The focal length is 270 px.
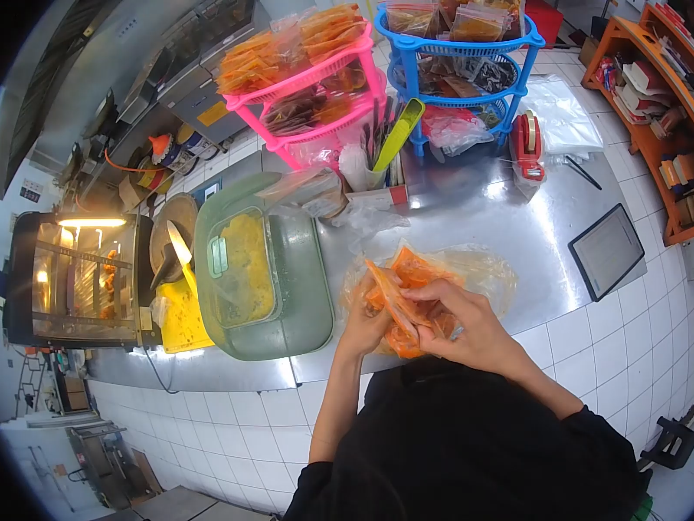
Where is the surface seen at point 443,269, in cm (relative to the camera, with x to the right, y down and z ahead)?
(12.5, 1.1, 32.9)

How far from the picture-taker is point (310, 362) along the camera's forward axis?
58.3cm

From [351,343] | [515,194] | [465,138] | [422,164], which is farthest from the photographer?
[422,164]

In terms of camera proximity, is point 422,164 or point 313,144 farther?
point 422,164

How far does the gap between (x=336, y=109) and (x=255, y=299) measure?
46.6cm

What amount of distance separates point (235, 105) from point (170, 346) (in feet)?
2.63

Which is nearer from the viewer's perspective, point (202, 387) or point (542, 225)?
point (542, 225)

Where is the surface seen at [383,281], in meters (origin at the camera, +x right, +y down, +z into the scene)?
(0.036, 0.021, 0.261)

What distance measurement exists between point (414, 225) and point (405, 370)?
318mm

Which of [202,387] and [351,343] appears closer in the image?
[351,343]

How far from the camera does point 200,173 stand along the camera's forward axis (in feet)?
6.96

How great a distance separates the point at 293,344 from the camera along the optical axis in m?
0.60

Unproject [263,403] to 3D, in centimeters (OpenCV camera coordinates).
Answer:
(-56.8, 93.1, 150.7)

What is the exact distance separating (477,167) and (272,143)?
49.1cm

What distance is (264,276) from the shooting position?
1.932ft

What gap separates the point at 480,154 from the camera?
0.58 m

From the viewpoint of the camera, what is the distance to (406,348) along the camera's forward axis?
0.32 metres

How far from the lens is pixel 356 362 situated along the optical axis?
0.34m

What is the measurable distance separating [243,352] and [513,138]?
86.1 cm

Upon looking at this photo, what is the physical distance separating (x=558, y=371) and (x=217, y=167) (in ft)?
9.48

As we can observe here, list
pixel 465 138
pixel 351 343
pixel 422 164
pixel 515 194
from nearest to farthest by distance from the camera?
pixel 351 343
pixel 465 138
pixel 515 194
pixel 422 164

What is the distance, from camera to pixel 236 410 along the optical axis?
157.5cm

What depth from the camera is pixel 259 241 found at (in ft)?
2.04
